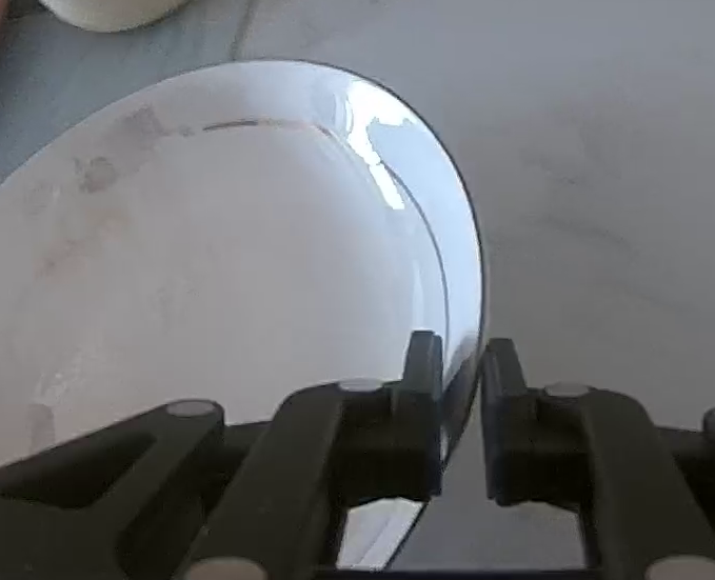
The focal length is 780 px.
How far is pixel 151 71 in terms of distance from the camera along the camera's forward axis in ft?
0.995

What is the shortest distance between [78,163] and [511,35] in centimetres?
14.1

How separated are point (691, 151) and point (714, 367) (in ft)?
0.206

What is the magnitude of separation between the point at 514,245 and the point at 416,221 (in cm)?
5.5

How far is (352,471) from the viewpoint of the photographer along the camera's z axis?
9.8cm

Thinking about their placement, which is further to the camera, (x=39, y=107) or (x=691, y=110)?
(x=39, y=107)

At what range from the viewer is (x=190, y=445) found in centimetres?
8.6

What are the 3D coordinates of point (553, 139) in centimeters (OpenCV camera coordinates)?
(5.7, -4.3, 22.1)

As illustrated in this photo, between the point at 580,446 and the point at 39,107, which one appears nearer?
the point at 580,446

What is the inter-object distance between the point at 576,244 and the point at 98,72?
221 mm

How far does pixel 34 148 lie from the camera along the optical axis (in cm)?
31.7

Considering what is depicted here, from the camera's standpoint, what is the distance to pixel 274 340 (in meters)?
0.187

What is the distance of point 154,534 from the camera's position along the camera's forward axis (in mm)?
73

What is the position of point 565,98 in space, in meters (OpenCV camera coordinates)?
(0.062, -0.057, 0.223)

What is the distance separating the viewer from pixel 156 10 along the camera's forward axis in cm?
29.7

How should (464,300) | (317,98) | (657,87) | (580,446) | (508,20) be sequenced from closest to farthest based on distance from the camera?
(580,446), (464,300), (317,98), (657,87), (508,20)

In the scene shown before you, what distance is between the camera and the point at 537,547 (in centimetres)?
18.1

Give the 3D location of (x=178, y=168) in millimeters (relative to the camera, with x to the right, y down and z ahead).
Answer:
(-49, -32, 207)

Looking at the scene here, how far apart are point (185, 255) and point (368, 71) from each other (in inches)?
3.84

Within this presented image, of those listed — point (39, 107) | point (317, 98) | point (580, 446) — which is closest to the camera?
point (580, 446)

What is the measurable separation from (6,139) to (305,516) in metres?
0.312

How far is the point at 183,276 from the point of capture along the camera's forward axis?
20.3 cm
